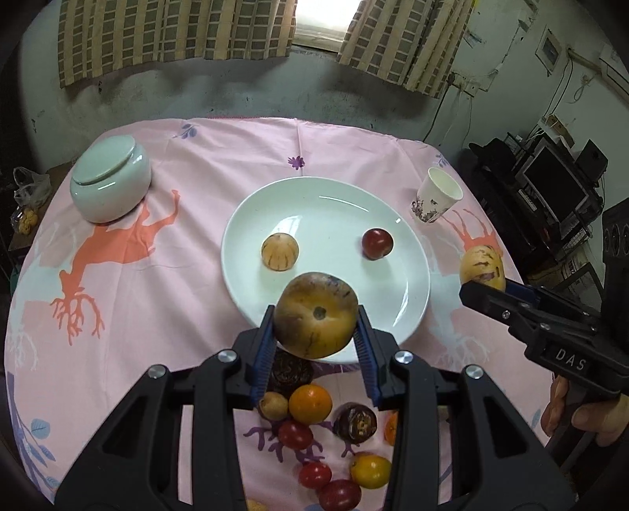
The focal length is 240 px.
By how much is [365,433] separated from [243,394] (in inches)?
7.56

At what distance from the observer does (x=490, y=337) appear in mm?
286

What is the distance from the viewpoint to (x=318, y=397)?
180 millimetres

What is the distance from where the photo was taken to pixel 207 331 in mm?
220

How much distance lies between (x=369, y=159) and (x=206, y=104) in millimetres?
734

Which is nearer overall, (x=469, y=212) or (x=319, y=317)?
(x=319, y=317)

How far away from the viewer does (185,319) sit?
0.220 metres

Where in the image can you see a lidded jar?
(110,183)

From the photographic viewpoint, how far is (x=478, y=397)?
4.8 centimetres

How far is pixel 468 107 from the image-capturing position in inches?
36.13

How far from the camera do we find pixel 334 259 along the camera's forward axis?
0.307 meters

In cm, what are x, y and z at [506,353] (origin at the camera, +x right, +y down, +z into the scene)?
(31.2, 16.9, 27.4)

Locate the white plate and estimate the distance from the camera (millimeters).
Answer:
[334, 204], 354 millimeters

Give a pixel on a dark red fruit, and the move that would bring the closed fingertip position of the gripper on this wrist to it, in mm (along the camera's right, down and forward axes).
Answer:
[377, 244], offset (80, -42, 169)

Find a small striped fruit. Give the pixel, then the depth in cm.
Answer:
(280, 252), 25.8 cm

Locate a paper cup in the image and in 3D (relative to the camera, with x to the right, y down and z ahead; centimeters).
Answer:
(437, 195), at (19.1, -8.5, 33.5)

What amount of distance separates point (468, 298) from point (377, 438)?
18.1 centimetres

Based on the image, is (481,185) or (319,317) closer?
(319,317)

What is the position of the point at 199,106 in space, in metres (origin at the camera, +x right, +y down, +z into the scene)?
(-0.458, -0.569, 0.754)

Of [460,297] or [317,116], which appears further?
[317,116]

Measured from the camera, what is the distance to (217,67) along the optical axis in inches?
25.36

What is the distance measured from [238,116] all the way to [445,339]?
39.55 inches
